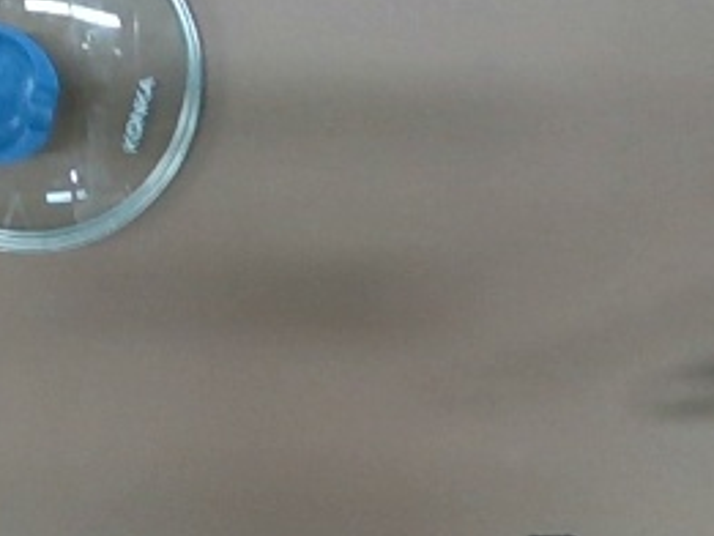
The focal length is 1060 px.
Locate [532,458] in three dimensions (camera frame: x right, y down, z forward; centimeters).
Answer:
(9.0, 9.8, 57.3)

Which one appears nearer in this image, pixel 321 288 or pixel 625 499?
pixel 321 288

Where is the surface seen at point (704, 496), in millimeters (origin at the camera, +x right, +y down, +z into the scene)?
(182, 119, 586)

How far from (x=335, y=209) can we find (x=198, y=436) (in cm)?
14.2

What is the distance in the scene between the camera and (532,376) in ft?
1.825

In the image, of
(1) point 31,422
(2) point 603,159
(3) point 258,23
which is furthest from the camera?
(1) point 31,422

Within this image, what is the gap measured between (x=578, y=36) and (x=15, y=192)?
27.9 centimetres

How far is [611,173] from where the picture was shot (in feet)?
1.708

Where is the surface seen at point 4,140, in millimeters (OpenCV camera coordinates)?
(-155, -56, 452)

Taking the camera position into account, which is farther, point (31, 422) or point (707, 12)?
point (31, 422)

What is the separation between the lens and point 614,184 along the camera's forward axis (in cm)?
52.2

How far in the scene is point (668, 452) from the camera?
22.67 inches

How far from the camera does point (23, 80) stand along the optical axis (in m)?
0.453

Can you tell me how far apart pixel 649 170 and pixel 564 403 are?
12.8cm

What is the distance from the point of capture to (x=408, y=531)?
585 mm

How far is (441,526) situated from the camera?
0.585 metres

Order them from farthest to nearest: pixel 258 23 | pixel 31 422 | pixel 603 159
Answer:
1. pixel 31 422
2. pixel 603 159
3. pixel 258 23

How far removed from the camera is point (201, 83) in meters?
0.488

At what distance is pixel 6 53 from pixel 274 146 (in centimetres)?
13.2

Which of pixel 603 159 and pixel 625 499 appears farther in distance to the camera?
pixel 625 499

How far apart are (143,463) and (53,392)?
2.39 inches

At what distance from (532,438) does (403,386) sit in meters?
0.074

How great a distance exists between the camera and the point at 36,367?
0.540 meters
